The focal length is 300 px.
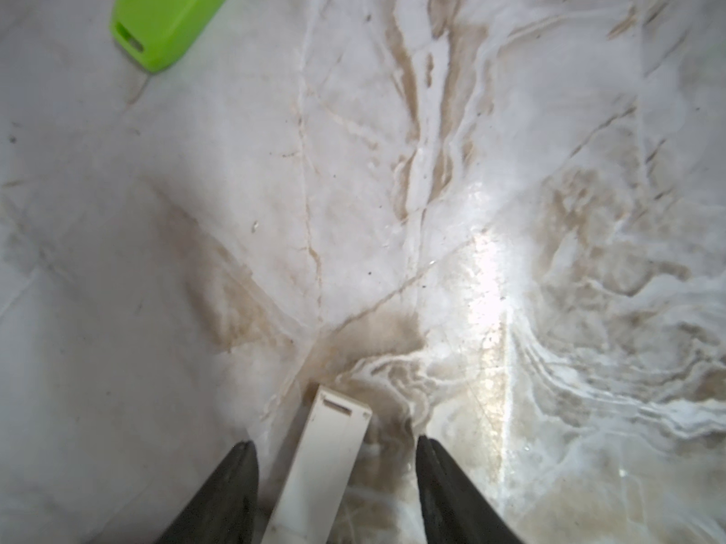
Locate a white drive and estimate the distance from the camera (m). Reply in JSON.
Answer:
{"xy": [321, 465], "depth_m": 0.100}

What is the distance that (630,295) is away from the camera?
10.8 centimetres

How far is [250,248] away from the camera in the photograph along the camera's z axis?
0.096 metres

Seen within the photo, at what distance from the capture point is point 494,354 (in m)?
0.104

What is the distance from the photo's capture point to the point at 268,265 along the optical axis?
0.319 ft

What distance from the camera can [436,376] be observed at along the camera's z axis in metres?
0.103

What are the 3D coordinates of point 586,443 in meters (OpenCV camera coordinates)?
(0.075, 0.054, 0.108)

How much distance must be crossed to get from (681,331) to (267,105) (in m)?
0.152

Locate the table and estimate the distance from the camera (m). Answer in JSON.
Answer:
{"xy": [378, 189], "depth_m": 0.099}

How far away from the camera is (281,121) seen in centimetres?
9.6

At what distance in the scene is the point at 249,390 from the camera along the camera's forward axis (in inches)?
3.86

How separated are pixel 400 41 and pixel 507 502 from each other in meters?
0.146

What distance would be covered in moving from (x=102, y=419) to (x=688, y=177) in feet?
0.675

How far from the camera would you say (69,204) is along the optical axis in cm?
9.1

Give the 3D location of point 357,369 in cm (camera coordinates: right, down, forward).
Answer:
(-0.2, 3.1, 10.1)

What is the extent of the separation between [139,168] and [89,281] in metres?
0.038
